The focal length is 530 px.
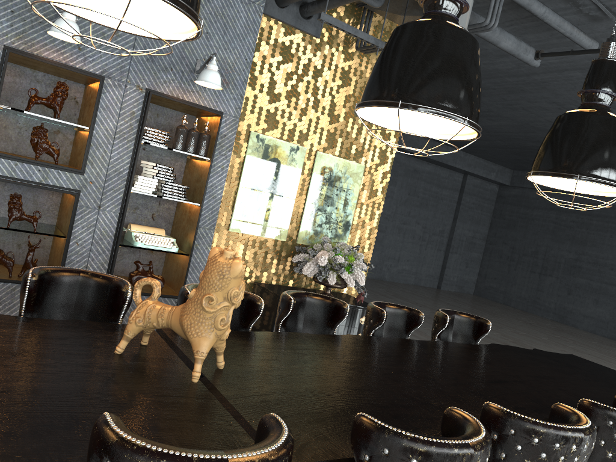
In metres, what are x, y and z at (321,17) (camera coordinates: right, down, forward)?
(0.11, -1.76, 4.52)

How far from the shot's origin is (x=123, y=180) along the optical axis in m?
4.71

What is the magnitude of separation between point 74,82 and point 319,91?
2.52 metres

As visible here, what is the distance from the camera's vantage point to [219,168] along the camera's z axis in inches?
204

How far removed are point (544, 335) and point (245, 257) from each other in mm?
8995

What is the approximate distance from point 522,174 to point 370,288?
7.24 metres

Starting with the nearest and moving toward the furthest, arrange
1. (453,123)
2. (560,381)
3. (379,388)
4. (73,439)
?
1. (73,439)
2. (379,388)
3. (453,123)
4. (560,381)

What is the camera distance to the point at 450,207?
1720 centimetres

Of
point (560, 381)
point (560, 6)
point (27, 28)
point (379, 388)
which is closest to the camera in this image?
point (379, 388)

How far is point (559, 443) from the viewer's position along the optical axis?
1902mm

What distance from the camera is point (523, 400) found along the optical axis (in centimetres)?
281

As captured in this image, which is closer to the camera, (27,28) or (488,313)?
(27,28)

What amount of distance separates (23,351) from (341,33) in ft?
16.5

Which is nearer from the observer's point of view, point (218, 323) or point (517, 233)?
point (218, 323)

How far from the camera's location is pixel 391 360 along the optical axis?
3014mm

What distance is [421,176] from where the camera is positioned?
16.3 metres

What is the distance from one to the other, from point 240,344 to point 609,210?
15.1 metres

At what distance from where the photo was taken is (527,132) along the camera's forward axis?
38.4ft

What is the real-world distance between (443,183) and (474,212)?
5.46 feet

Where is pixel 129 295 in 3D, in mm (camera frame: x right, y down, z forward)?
(-873, 340, 2610)

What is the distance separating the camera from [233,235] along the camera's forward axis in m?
5.67

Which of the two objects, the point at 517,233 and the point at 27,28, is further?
the point at 517,233

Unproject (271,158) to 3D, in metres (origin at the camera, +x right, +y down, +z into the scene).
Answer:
(-0.39, -0.72, 5.74)
